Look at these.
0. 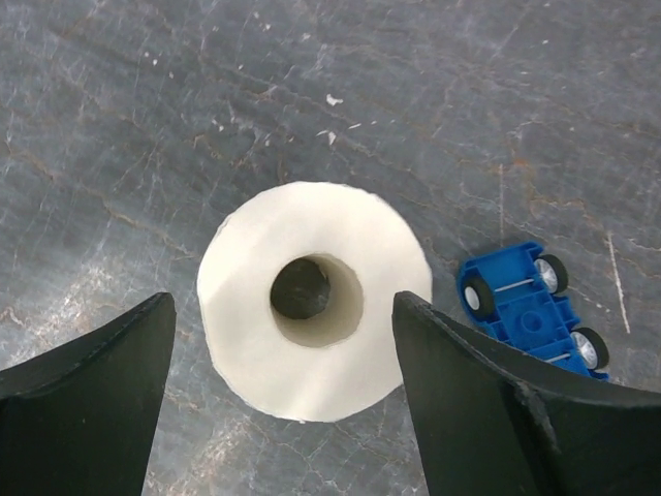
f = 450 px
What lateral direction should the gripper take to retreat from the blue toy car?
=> Left
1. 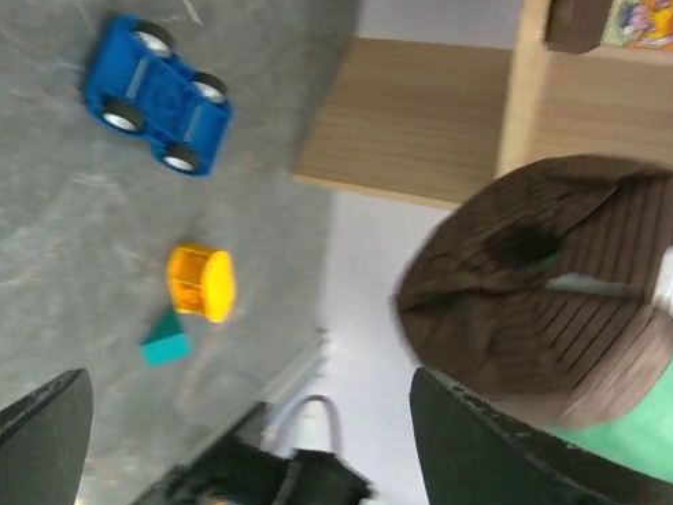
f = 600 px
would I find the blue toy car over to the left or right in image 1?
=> Left
